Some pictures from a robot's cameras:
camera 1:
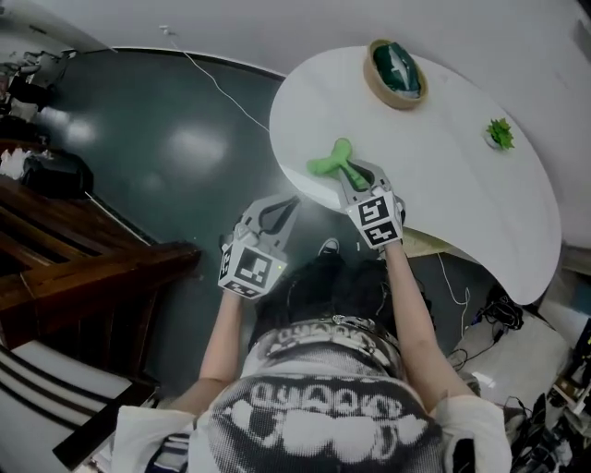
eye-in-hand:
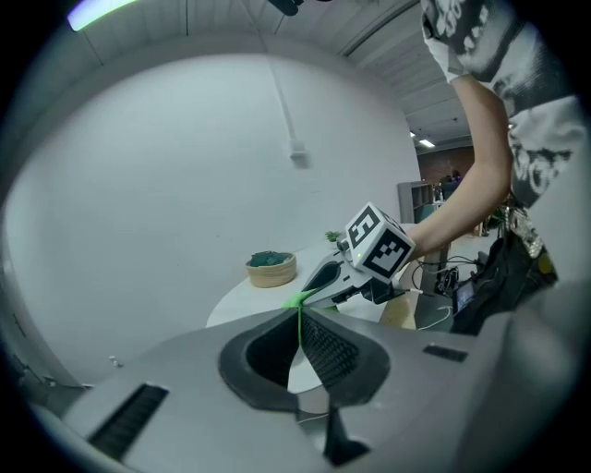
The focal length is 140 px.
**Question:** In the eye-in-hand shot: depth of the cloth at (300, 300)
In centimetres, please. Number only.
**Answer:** 22.8

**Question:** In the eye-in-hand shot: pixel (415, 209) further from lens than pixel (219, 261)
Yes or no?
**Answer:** Yes

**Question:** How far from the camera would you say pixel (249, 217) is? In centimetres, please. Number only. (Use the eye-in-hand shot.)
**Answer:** 68.8

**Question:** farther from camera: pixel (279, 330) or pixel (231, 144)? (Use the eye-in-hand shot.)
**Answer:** pixel (231, 144)

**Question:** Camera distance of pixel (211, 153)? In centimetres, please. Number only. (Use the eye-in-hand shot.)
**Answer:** 56.7

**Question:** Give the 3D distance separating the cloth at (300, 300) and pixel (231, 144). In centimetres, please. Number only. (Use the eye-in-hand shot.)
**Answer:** 77.1

